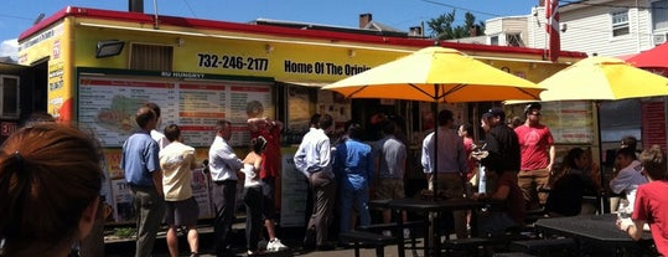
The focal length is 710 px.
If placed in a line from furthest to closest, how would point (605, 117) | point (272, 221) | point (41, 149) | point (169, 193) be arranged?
1. point (605, 117)
2. point (272, 221)
3. point (169, 193)
4. point (41, 149)

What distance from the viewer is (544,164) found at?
379 inches

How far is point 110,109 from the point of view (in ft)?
27.8

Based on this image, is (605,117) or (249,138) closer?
(249,138)

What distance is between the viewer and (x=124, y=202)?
848 cm

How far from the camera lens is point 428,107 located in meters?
11.6

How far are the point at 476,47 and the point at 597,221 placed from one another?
5.85 metres

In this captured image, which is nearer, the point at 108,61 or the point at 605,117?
the point at 108,61

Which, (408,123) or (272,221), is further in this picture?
(408,123)

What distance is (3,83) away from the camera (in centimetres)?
896

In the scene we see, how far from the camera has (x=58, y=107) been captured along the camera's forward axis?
835 cm

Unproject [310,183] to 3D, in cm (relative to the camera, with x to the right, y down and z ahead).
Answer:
(-30, 70, 916)

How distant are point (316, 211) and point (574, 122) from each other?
234 inches

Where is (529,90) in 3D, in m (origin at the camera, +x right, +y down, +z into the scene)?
(2.15, -0.42, 7.68)

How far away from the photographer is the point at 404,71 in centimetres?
713

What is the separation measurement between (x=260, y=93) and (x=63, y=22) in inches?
102

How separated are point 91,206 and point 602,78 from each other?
7.74 metres

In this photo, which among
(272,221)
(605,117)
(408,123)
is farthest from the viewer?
(605,117)

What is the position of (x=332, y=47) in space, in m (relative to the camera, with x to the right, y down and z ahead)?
(-0.02, -1.16, 10.19)

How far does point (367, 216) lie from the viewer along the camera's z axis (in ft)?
30.1

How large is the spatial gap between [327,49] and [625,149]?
4344mm

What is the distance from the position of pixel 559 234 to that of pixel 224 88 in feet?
16.8

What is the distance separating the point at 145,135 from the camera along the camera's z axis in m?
6.87
